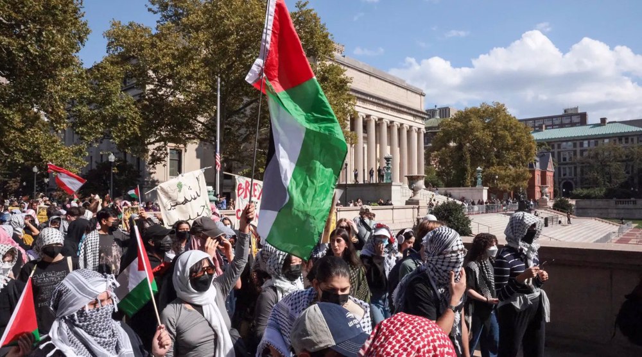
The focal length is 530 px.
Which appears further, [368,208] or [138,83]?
[138,83]

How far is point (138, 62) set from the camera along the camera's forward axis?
30688 millimetres

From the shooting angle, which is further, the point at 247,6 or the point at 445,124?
the point at 445,124

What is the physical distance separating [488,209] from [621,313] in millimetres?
45434

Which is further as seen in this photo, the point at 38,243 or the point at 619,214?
the point at 619,214

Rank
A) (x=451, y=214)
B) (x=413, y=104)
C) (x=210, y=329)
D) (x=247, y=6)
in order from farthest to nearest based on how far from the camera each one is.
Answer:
1. (x=413, y=104)
2. (x=247, y=6)
3. (x=451, y=214)
4. (x=210, y=329)

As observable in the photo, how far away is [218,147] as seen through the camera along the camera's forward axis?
2670cm

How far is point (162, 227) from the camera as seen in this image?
5918mm

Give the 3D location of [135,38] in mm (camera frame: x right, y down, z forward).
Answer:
(-10840, -8228, 30797)

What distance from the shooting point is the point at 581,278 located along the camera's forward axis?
20.0 ft

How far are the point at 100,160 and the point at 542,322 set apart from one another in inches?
2104

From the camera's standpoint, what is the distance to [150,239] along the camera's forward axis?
582cm

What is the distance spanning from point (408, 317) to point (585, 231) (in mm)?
46644

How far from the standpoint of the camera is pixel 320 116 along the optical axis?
4.93 metres

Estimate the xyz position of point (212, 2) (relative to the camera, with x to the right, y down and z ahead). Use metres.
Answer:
(-6.36, -10.37, 30.92)

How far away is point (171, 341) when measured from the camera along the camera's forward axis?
329 centimetres

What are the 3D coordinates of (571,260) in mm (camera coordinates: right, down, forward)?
(2912, 957, 6129)

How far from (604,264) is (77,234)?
282 inches

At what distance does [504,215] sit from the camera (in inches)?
1761

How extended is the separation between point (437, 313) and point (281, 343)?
44.3 inches

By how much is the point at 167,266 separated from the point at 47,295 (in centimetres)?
152

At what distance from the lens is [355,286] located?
455 cm

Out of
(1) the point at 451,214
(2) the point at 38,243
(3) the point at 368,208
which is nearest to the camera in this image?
(2) the point at 38,243
